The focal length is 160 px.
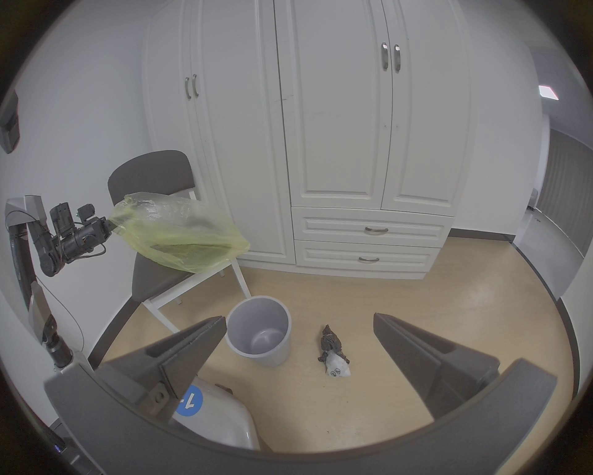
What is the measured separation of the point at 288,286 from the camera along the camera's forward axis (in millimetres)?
904

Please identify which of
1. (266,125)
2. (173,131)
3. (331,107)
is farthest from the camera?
(173,131)

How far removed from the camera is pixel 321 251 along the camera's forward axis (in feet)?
2.75

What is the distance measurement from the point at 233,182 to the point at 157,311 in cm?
61.5

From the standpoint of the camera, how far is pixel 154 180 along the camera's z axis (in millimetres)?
524

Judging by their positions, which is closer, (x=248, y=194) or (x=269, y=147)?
(x=269, y=147)

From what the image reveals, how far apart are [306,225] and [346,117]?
485 millimetres

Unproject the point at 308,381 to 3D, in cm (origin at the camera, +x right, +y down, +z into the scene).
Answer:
(4.8, 55.2, 49.0)

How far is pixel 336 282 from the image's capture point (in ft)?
2.95

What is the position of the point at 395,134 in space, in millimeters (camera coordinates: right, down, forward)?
(362, -376, 465)

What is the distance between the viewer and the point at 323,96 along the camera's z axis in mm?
443

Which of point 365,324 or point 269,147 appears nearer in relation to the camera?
point 269,147

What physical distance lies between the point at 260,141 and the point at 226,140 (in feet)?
0.54

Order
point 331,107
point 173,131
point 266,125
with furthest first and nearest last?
1. point 173,131
2. point 266,125
3. point 331,107

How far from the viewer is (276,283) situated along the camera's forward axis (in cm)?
93.1

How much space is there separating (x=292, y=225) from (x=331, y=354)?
588 millimetres

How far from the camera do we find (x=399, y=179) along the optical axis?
21.75 inches

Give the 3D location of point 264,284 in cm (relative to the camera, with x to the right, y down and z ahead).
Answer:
(-19.0, 27.5, 92.9)

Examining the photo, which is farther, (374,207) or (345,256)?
(345,256)

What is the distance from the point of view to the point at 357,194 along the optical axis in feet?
2.08

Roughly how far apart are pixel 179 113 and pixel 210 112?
0.19 m

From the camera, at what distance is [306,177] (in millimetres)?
635

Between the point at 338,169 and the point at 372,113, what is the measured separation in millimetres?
245
